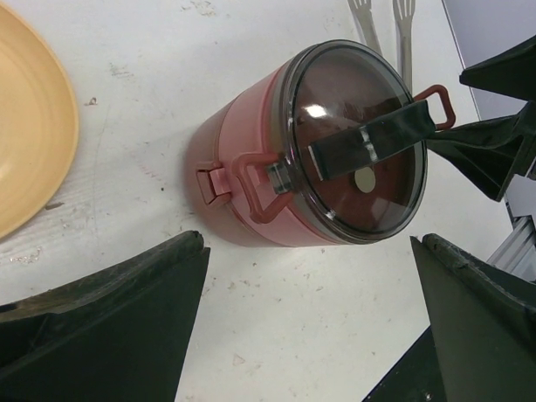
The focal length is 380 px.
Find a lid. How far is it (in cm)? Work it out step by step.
Position in the image: (348, 91)
Edges: (339, 41), (375, 239)
Span in pixels = √((375 − 339)² + (239 − 41)²) = 201 px
Real span ≈ 13.7 cm
Depth = focal length × real span / span in pixels = 380 × 13.7 / 201 = 25.9 cm
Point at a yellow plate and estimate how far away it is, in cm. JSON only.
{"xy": [17, 107], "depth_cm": 28.2}
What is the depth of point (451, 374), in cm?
11.1
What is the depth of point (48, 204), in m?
0.292
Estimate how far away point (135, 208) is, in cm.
33.2
